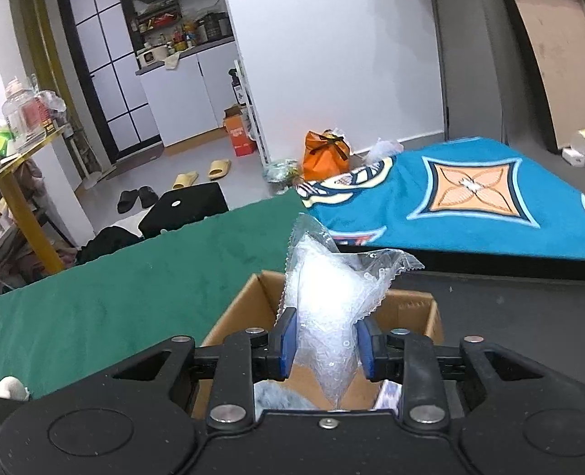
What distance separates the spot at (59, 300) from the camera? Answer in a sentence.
In camera coordinates, the spot at (59, 300) has a depth of 53.3 centimeters.

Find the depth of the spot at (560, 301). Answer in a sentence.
The depth of the spot at (560, 301) is 26.2 centimeters.

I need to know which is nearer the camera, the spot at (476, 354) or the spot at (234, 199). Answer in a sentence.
Between the spot at (476, 354) and the spot at (234, 199), the one that comes first in depth is the spot at (476, 354).

